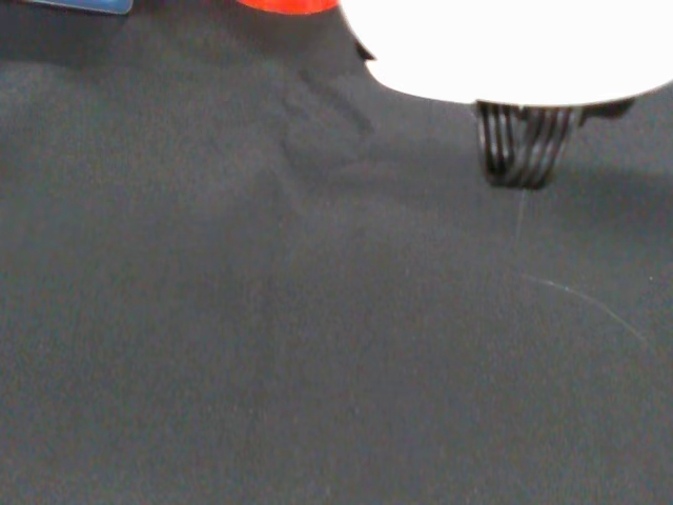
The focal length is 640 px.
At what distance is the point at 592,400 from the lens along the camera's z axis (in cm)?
26.1

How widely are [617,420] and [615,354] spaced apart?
1.07 inches

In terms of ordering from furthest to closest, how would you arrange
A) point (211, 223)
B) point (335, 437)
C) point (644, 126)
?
point (644, 126) > point (211, 223) > point (335, 437)

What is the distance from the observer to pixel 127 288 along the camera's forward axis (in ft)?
0.85

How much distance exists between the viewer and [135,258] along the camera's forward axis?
262 mm

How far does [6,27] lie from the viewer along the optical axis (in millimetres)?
293

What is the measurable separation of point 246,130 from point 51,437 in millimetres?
147

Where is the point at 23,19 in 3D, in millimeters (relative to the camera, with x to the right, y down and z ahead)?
(-144, -107, 295)

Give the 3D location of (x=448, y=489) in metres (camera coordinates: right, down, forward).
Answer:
(0.041, 0.089, 0.242)

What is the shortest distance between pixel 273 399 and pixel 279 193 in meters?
0.09

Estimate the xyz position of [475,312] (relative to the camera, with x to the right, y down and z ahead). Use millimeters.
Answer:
(57, 25, 269)

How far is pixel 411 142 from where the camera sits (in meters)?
0.29

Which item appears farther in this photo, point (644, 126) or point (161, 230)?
point (644, 126)

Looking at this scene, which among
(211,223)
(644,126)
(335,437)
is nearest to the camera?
(335,437)

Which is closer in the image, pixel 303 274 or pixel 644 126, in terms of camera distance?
pixel 303 274

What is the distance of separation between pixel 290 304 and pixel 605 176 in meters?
0.16

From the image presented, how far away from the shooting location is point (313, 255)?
0.27 metres

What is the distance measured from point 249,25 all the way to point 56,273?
0.14 metres

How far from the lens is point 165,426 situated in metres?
0.24

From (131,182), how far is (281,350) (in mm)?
97

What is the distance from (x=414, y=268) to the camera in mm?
273

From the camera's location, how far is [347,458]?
24.3cm

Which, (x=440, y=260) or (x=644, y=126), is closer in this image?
(x=440, y=260)
